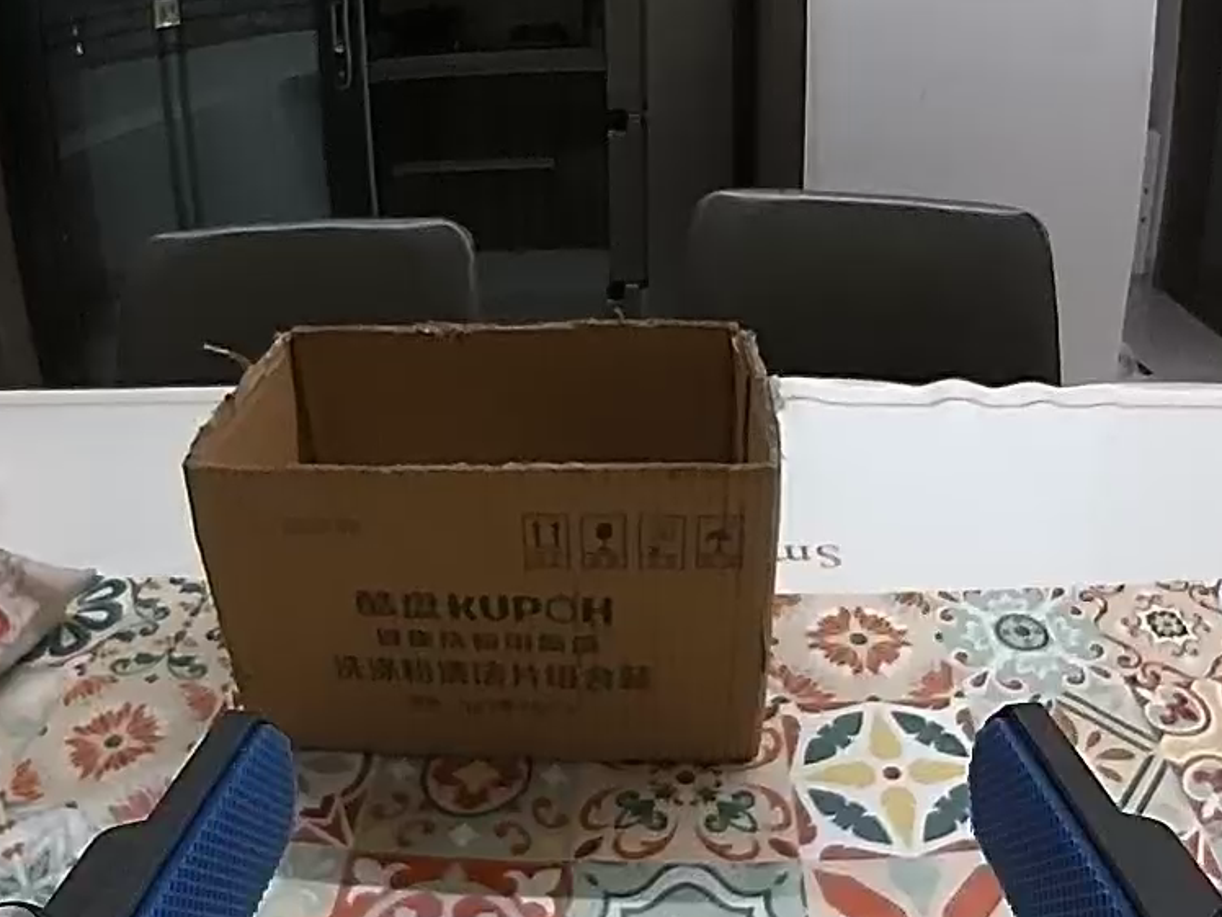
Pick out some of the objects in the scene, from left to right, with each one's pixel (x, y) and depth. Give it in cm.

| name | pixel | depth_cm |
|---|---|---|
| black chair | [198, 306] | 88.1 |
| brown cardboard box | [557, 540] | 37.1 |
| black chair | [896, 290] | 94.2 |

